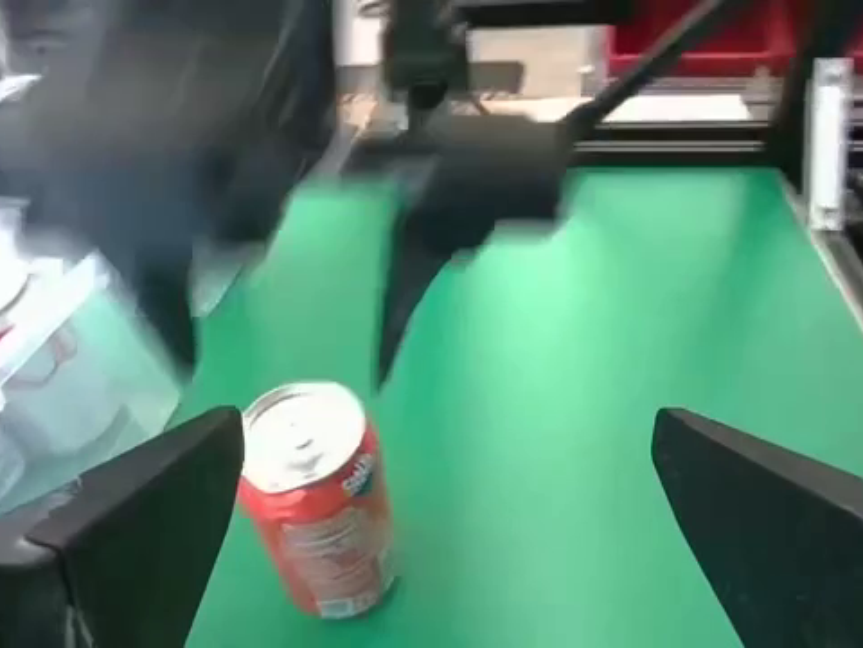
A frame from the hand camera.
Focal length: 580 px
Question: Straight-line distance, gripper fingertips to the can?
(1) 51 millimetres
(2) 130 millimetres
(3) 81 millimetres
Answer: (2)

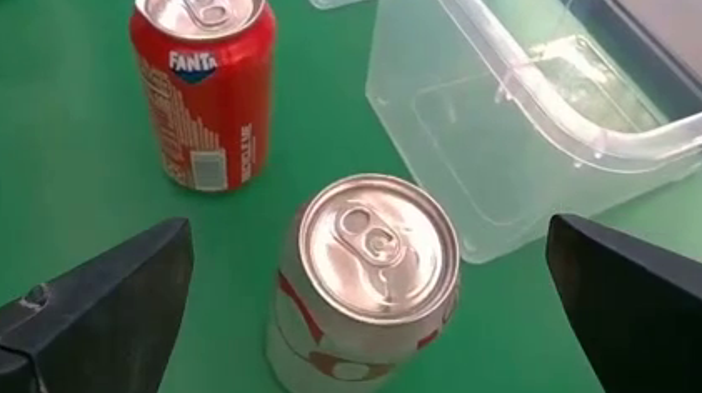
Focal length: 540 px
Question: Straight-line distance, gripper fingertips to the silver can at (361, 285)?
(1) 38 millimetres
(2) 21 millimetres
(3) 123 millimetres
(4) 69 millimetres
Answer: (4)

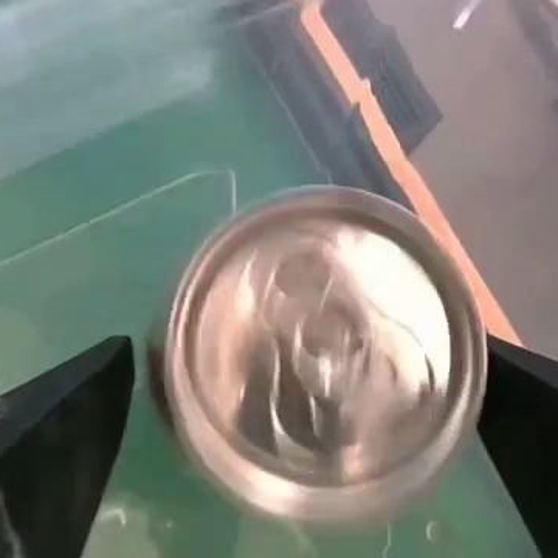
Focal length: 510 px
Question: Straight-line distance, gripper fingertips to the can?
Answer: 11 millimetres

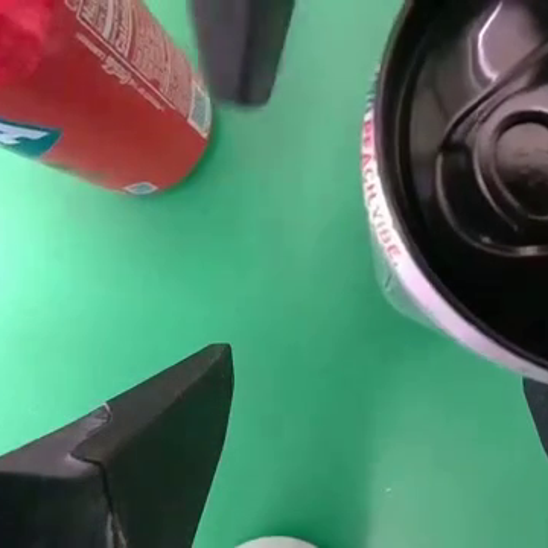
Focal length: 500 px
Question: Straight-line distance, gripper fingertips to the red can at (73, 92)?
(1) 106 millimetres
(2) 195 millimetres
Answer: (1)

